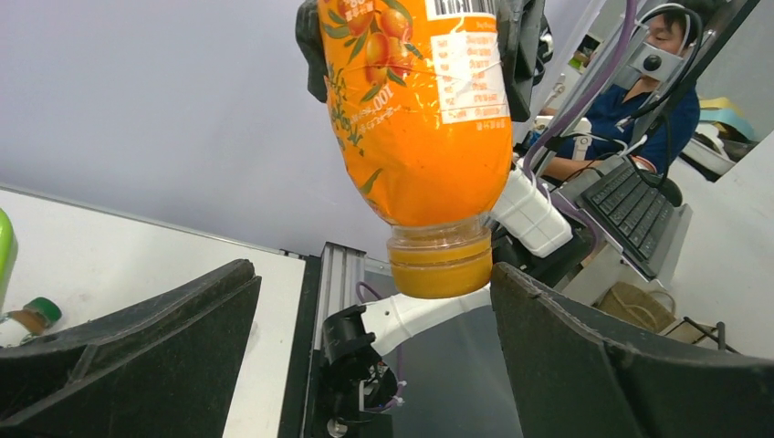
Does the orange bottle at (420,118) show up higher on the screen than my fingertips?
yes

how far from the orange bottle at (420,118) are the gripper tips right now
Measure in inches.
2.3

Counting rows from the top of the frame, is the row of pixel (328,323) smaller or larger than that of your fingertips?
larger

